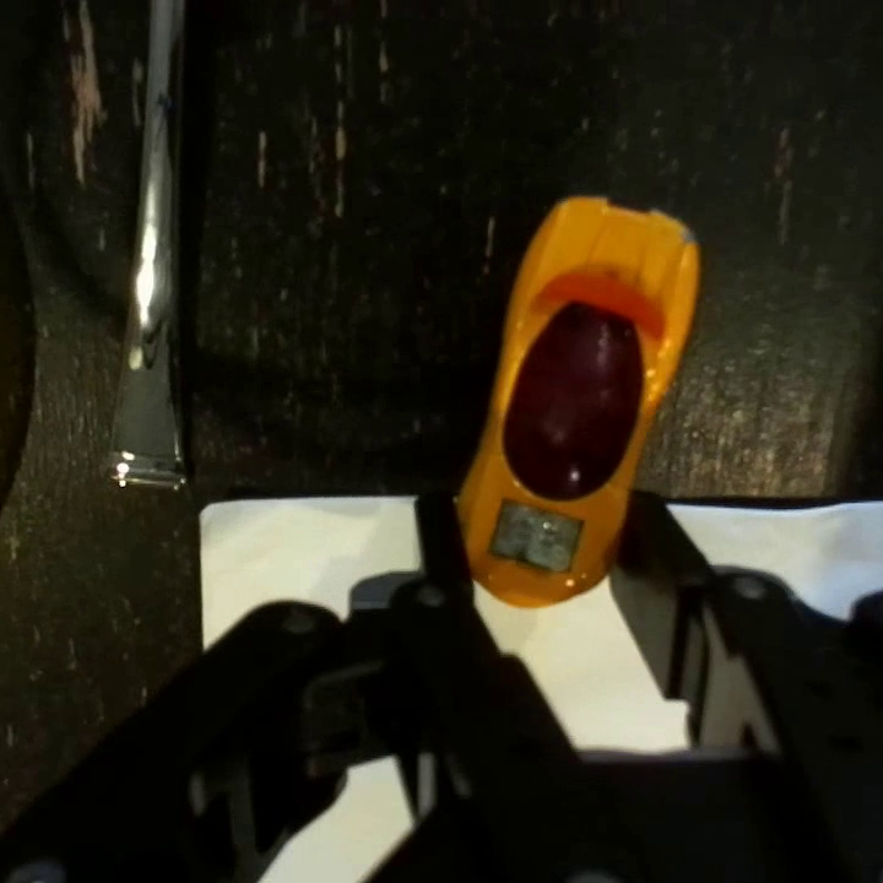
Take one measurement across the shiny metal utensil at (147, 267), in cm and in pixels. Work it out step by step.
Real span: about 8.5 cm
Opposite edges: (147, 59), (149, 485)
Span in the image = sqrt((149 - 147)^2 + (485 - 59)^2) = 426 px
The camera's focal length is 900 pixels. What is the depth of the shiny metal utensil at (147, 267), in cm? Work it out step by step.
Distance = focal length * real span / span in the image = 900 * 8.5 / 426 = 18.0 cm
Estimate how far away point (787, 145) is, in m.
0.177
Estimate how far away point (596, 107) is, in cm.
17.5
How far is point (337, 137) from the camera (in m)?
0.176
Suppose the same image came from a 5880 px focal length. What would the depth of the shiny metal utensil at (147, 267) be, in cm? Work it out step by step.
Distance = focal length * real span / span in the image = 5880 * 8.5 / 426 = 117.3 cm
